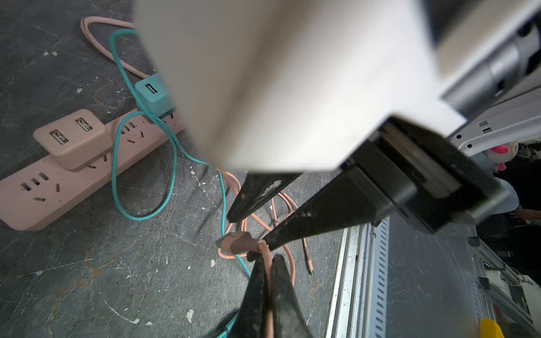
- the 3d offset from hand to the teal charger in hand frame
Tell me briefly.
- Estimate: 121 millimeters left, 55 millimeters up and 146 millimeters forward.
